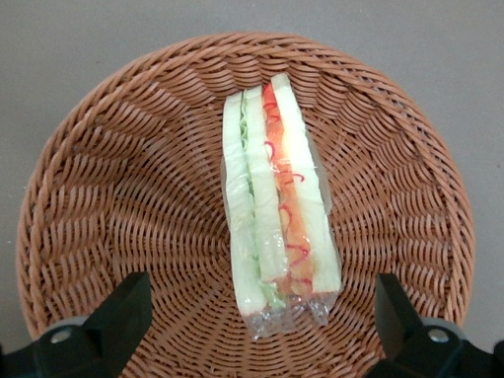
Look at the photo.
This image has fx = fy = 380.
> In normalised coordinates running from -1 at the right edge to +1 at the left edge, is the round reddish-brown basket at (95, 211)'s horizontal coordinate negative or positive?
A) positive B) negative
A
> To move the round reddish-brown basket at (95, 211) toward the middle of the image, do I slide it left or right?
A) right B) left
A
